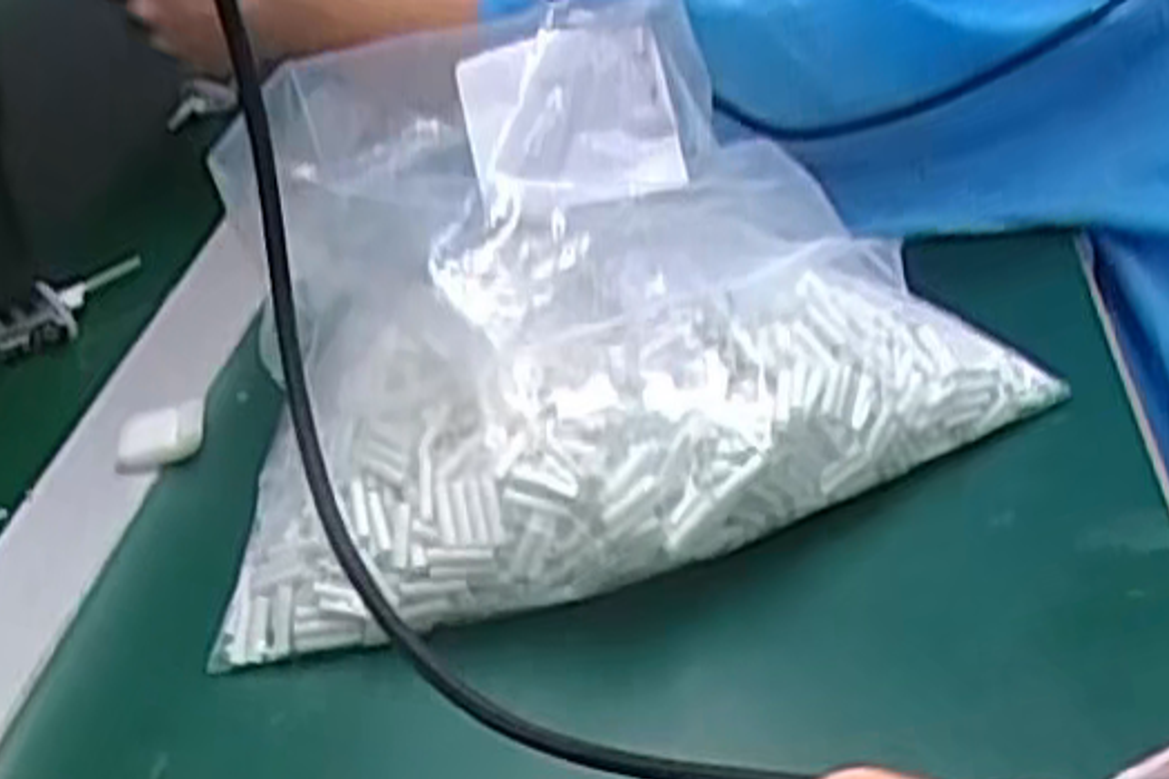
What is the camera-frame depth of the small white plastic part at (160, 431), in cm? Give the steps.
Edges: (116, 450), (204, 425)
Physical size parallel to the image plane ≈ 3.8 cm
Apparent size = sqrt((204 - 116)^2 + (450 - 425)^2) = 91 px
Focal length ≈ 1500 px
Depth = focal length * physical size / apparent size = 1500 * 3.8 / 91 = 62.6 cm
